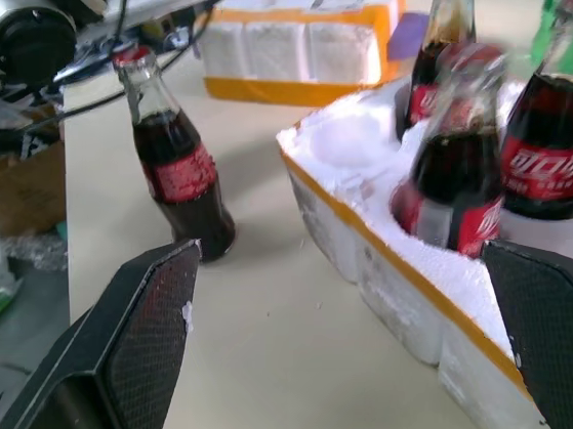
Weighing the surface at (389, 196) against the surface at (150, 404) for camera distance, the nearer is the surface at (150, 404).
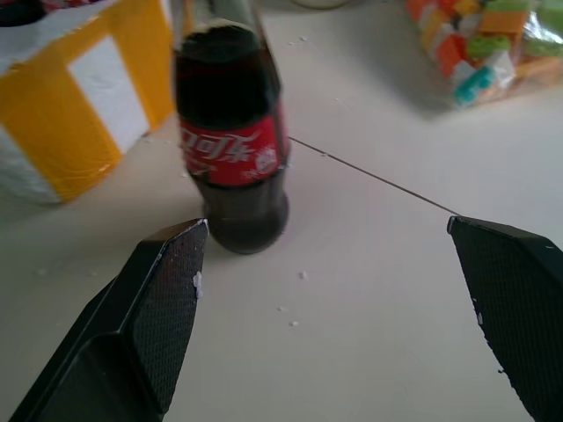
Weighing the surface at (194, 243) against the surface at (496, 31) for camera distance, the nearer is the surface at (194, 243).
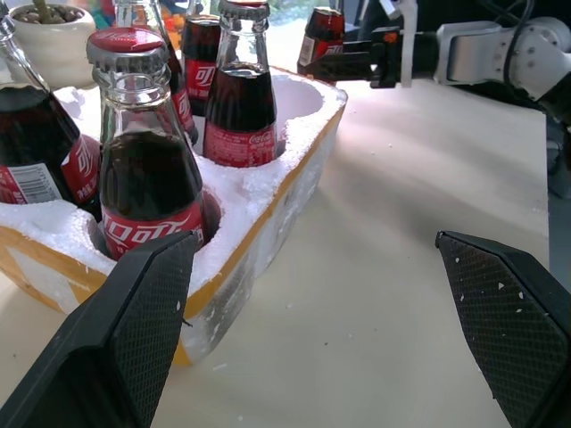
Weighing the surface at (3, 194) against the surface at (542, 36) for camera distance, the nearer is the surface at (3, 194).
